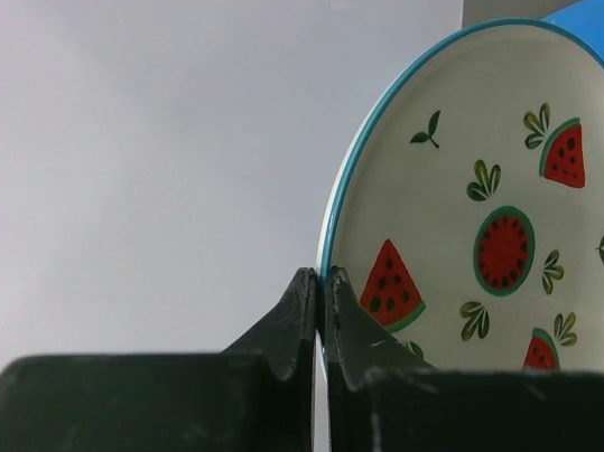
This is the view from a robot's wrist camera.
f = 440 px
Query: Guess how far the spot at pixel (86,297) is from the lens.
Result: About 51.9 centimeters from the camera.
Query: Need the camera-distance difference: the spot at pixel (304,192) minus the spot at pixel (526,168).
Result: Close to 36.3 centimeters.
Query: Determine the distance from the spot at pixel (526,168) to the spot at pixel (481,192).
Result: That's roughly 2.9 centimeters.
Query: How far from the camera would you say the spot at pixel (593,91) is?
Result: Looks like 19.3 centimeters.
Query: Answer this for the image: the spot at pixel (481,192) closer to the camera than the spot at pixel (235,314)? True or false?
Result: true
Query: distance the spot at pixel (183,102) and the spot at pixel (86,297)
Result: Roughly 25.3 centimeters in a straight line.
